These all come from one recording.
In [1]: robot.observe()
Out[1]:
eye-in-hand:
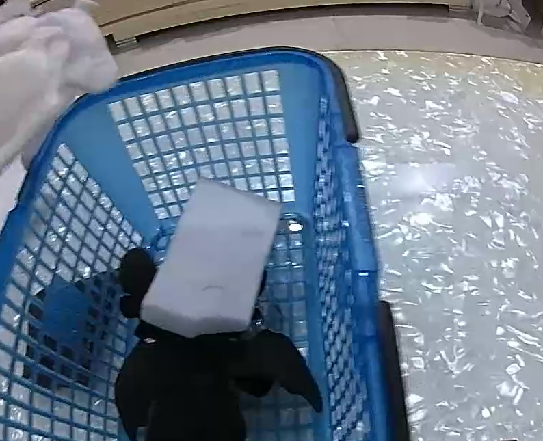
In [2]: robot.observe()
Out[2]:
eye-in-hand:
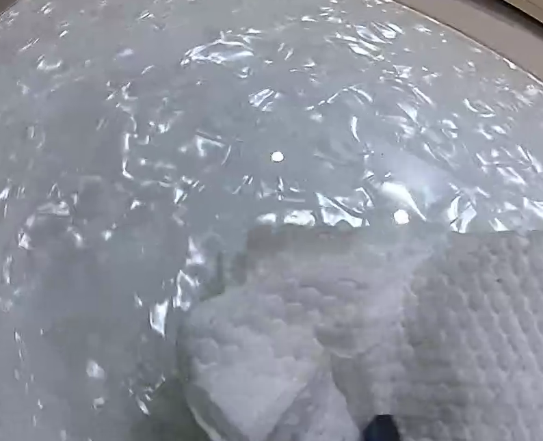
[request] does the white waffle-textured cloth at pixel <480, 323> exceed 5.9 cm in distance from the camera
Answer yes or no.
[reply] Yes.
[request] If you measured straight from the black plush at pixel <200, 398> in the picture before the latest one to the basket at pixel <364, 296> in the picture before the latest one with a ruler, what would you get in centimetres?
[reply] 11.7
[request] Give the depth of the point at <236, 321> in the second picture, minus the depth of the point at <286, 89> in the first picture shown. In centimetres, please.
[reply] -15.9
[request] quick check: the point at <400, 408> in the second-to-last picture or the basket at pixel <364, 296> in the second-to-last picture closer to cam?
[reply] point at <400, 408> in the second-to-last picture
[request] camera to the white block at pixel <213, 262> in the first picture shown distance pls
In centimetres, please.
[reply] 21.1
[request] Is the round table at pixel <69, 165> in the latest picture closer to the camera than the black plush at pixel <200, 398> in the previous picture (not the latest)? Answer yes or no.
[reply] Yes.
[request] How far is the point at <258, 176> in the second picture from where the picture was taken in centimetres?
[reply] 16.1
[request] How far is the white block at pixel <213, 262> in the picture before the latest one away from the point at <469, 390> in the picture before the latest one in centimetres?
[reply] 17.7
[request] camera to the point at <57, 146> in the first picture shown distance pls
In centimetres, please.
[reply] 24.0
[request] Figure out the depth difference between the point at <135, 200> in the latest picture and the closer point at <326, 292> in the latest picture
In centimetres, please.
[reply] 5.4
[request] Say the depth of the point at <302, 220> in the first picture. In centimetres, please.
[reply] 32.3
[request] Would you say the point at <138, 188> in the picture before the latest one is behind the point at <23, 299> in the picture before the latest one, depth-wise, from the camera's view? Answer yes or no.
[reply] Yes.
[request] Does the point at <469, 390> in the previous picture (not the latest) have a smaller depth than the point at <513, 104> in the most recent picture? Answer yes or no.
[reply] No.
